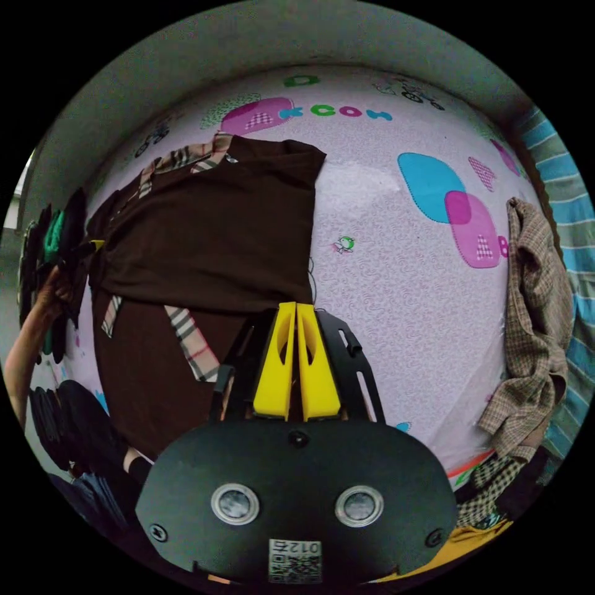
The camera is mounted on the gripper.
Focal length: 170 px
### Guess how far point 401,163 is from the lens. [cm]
18.0

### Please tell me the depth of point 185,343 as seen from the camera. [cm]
20.5

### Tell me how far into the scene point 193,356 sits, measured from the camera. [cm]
20.4

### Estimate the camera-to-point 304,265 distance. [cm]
19.3

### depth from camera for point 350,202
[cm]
18.8

